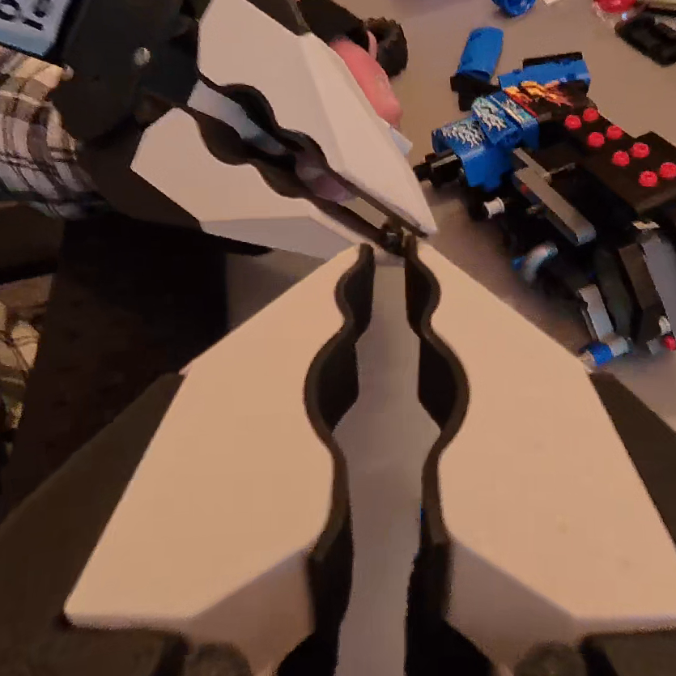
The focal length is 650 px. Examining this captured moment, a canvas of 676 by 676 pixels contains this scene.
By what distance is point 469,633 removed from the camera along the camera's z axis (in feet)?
0.25

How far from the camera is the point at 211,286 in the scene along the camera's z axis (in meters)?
0.35

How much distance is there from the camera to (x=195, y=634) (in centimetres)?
6.5

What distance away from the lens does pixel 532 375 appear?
9.2 cm

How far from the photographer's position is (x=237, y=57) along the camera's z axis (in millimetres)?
186

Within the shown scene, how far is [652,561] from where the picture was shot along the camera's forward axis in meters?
0.07

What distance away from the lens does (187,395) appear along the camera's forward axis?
0.09 meters

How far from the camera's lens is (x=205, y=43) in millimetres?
196

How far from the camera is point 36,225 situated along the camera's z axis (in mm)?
595
